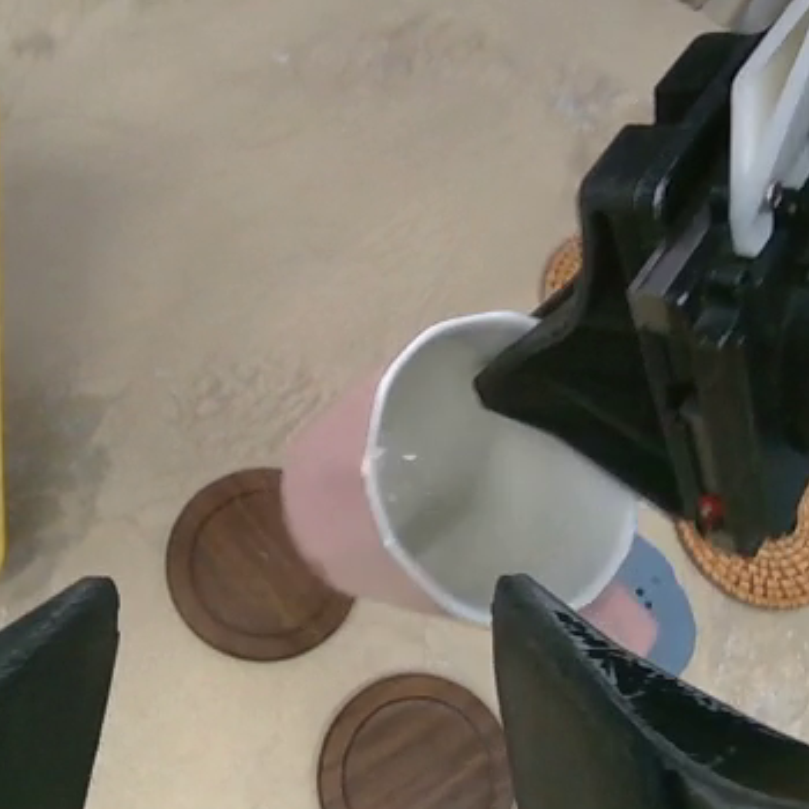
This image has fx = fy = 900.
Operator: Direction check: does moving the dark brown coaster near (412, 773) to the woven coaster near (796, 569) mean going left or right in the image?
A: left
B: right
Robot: B: right
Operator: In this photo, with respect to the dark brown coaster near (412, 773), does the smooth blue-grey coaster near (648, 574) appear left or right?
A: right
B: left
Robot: A: right
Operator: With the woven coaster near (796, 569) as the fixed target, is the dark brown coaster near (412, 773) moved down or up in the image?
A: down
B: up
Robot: B: up
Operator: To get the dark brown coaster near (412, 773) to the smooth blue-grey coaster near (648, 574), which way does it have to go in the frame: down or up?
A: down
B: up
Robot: B: up
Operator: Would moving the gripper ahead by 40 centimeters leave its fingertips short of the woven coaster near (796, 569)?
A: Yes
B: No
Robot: B: No
